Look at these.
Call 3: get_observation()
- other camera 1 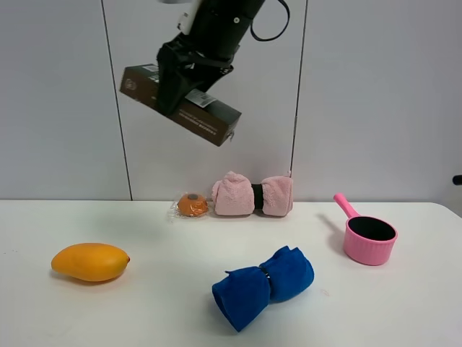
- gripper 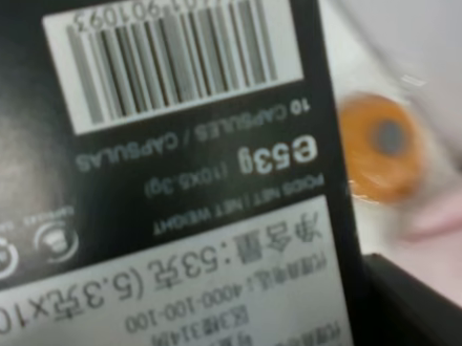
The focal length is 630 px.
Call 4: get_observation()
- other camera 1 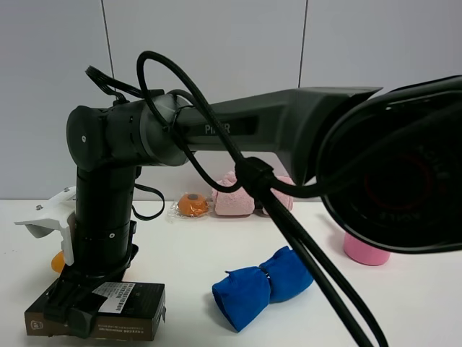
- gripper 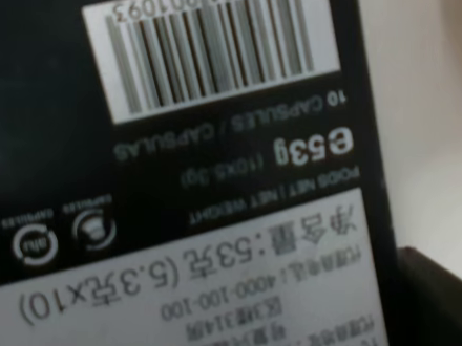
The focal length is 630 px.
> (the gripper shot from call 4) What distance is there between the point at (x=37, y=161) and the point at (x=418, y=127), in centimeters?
8.0
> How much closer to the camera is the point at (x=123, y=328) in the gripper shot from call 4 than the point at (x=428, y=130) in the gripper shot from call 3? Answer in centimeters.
31.8
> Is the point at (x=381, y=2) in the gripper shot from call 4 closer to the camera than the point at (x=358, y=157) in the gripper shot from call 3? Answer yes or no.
yes
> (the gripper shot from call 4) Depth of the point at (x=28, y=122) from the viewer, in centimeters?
7.3
